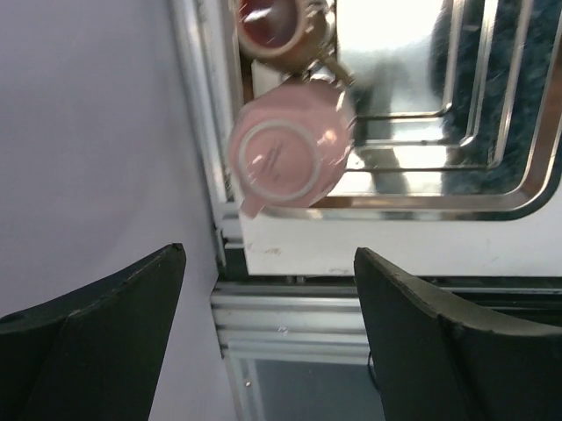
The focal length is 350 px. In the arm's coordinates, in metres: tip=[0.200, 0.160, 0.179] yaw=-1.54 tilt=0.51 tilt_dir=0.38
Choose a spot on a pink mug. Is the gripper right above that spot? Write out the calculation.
Pink mug: at (277, 159)
Spot straight below the gripper: (291, 204)
Offset right in the image ≈ -0.008 m
Offset up in the image ≈ 0.027 m
Image right, in the arm's axes = (cos(yaw), sin(yaw)) = (cos(-1.54), sin(-1.54)) = (0.031, -1.000)
Image up, in the arm's axes = (-sin(yaw), cos(yaw)) = (1.000, 0.031)
Move = offset right × image right + offset up × image up = -0.008 × (0.031, -1.000) + 0.027 × (1.000, 0.031) = (0.027, 0.009) m
Target = tip + move = (0.200, 0.160) + (0.027, 0.009) = (0.227, 0.169) m
Distance to move = √(0.027² + 0.009²) = 0.028 m
Lined up (within 0.02 m)? 0.028 ≥ 0.02, so no
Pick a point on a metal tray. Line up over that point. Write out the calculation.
Metal tray: at (492, 198)
Spot straight below the gripper: (291, 204)
Offset right in the image ≈ 0.152 m
Offset up in the image ≈ -0.026 m
Image right, in the arm's axes = (cos(yaw), sin(yaw)) = (cos(-1.54), sin(-1.54)) = (0.031, -1.000)
Image up, in the arm's axes = (-sin(yaw), cos(yaw)) = (1.000, 0.031)
Move = offset right × image right + offset up × image up = 0.152 × (0.031, -1.000) + (-0.026) × (1.000, 0.031) = (-0.021, -0.153) m
Target = tip + move = (0.200, 0.160) + (-0.021, -0.153) = (0.179, 0.007) m
Distance to move = √((-0.021)² + (-0.153)²) = 0.154 m
Already lined up (within 0.02 m)? 0.154 ≥ 0.02, so no
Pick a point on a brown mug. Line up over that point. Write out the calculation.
Brown mug: at (272, 23)
Spot straight below the gripper: (291, 204)
Offset right in the image ≈ -0.016 m
Offset up in the image ≈ 0.097 m
Image right, in the arm's axes = (cos(yaw), sin(yaw)) = (cos(-1.54), sin(-1.54)) = (0.031, -1.000)
Image up, in the arm's axes = (-sin(yaw), cos(yaw)) = (1.000, 0.031)
Move = offset right × image right + offset up × image up = -0.016 × (0.031, -1.000) + 0.097 × (1.000, 0.031) = (0.097, 0.019) m
Target = tip + move = (0.200, 0.160) + (0.097, 0.019) = (0.297, 0.179) m
Distance to move = √(0.097² + 0.019²) = 0.099 m
Already lined up (within 0.02 m)? 0.099 ≥ 0.02, so no
